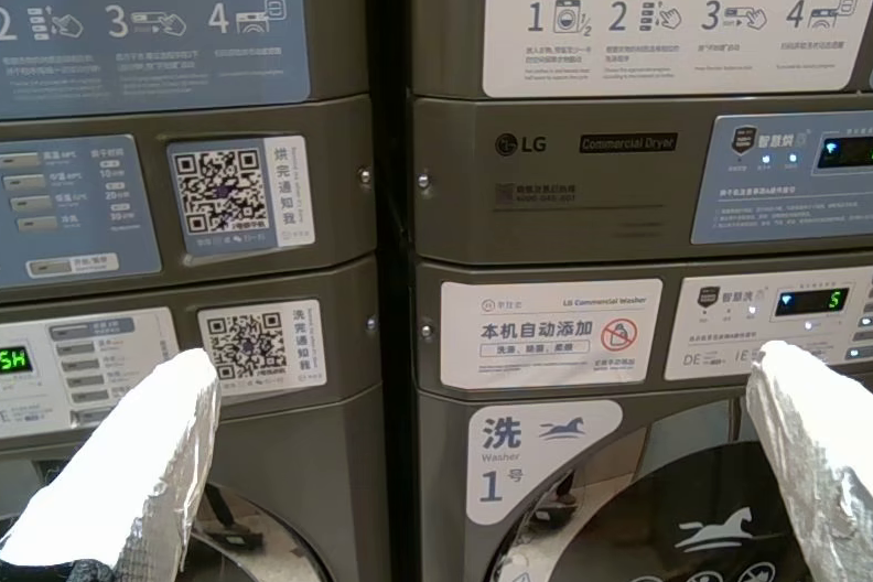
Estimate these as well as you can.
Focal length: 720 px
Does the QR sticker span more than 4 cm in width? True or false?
True
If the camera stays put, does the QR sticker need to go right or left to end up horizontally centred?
Right
